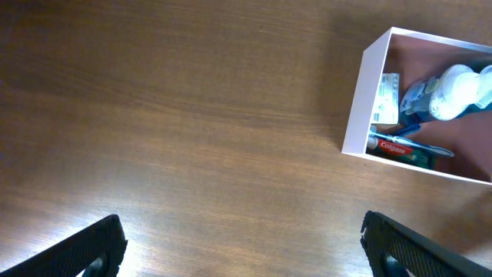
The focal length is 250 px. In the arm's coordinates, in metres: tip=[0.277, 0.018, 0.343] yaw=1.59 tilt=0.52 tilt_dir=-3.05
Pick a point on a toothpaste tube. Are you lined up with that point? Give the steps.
Toothpaste tube: at (390, 150)
Spot straight below the gripper: (254, 170)
Offset right in the picture ≈ 0.238 m
Offset up in the picture ≈ 0.036 m
Picture right, in the arm's axes = (cos(yaw), sin(yaw)) = (cos(1.59), sin(1.59)) = (-0.019, 1.000)
Picture up, in the arm's axes = (-sin(yaw), cos(yaw)) = (-1.000, -0.019)
Move = offset right × picture right + offset up × picture up = 0.238 × (-0.019, 1.000) + 0.036 × (-1.000, -0.019) = (-0.041, 0.237) m
Target = tip + move = (0.277, 0.018) + (-0.041, 0.237) = (0.236, 0.255) m
Distance to move = √((-0.041)² + 0.237²) = 0.241 m
Lined up (within 0.02 m)? 0.241 ≥ 0.02, so no
